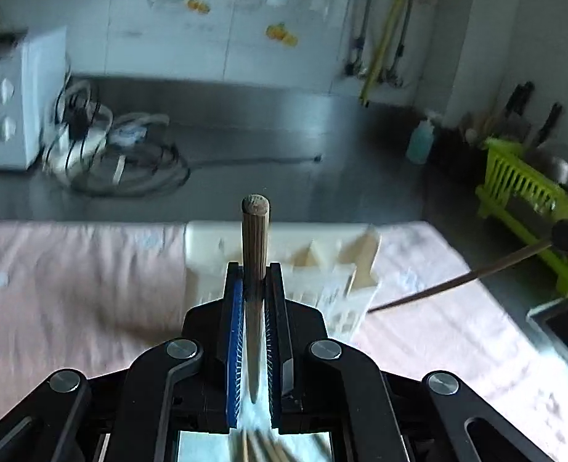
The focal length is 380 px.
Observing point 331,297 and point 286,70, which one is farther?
point 286,70

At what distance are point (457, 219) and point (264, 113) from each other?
23.93 inches

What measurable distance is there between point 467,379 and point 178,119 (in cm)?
92.0

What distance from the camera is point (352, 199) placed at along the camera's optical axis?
0.81 metres

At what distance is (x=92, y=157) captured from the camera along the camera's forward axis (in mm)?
721

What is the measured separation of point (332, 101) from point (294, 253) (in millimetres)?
835

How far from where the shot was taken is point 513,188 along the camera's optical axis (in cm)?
75.7

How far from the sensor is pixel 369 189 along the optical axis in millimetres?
871

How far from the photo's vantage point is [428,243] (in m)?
0.67

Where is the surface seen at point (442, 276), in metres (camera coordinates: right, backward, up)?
(0.266, -0.598, -0.082)

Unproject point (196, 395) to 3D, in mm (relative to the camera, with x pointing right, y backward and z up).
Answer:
(-18, -75, -36)

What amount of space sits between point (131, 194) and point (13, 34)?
409 millimetres

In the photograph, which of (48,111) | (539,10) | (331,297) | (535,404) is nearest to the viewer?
(331,297)

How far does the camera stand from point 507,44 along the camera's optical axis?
3.242 ft

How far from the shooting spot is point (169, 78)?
3.061 feet

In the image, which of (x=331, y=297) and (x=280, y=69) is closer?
(x=331, y=297)

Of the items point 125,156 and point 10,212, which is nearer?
point 10,212

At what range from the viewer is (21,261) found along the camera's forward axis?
421mm

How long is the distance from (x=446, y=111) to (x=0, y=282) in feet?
3.90

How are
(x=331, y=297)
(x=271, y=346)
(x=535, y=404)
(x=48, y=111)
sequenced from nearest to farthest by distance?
(x=271, y=346) → (x=331, y=297) → (x=535, y=404) → (x=48, y=111)

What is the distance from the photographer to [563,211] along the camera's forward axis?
2.075 feet

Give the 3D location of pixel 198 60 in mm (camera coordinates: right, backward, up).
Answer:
(-230, -931, 456)

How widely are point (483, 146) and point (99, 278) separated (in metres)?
1.04
